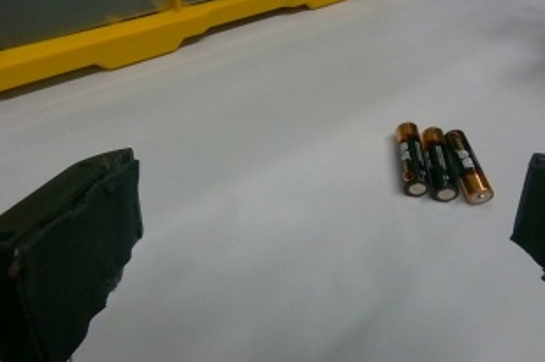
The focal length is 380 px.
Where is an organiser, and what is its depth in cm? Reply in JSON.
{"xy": [39, 9], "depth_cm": 22.1}
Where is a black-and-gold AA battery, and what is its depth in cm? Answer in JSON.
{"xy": [473, 181], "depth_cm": 21.3}
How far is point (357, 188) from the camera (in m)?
0.216
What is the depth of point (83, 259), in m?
0.069
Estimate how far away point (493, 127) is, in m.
0.270
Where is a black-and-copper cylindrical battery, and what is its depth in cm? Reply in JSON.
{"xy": [406, 132], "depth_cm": 23.4}
